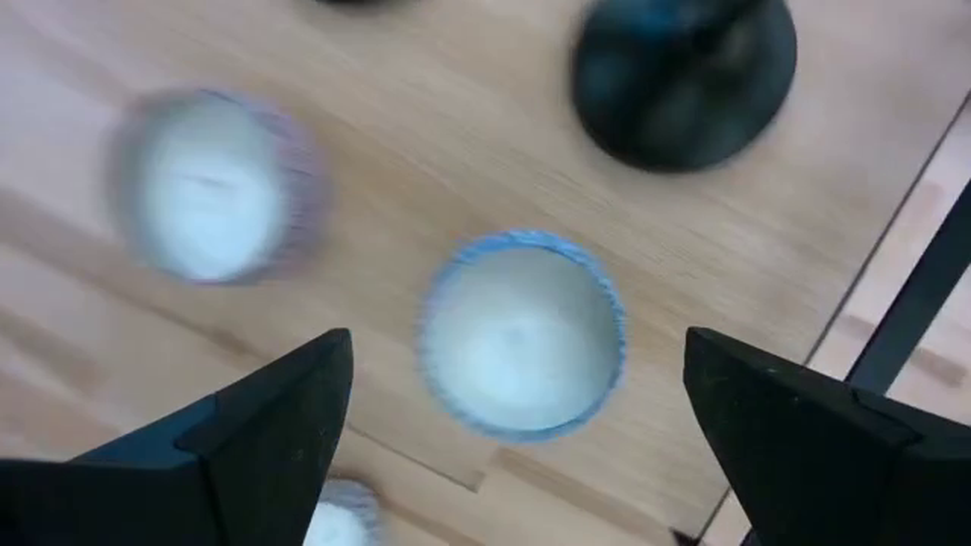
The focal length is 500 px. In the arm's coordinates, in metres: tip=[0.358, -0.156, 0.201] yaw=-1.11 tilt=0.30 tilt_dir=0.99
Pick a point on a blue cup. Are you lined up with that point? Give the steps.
Blue cup: at (522, 352)
Going straight down, the gripper lands at: (536, 325)
Gap right in the picture ≈ -0.004 m
Gap up in the picture ≈ -0.008 m
Picture right, in the arm's axes = (cos(yaw), sin(yaw)) = (cos(-1.11), sin(-1.11)) = (0.445, -0.896)
Picture up, in the arm's axes = (-sin(yaw), cos(yaw)) = (0.896, 0.445)
Move = gap right * picture right + gap up * picture up = -0.004 * (0.445, -0.896) + (-0.008) * (0.896, 0.445) = (-0.009, 0.000) m
Goal = tip + move = (0.358, -0.156) + (-0.009, 0.000) = (0.349, -0.156) m
Distance to move = sqrt((-0.009)^2 + 0.000^2) = 0.009 m
Lined up (within 0.02 m)? 0.009 < 0.02, so yes
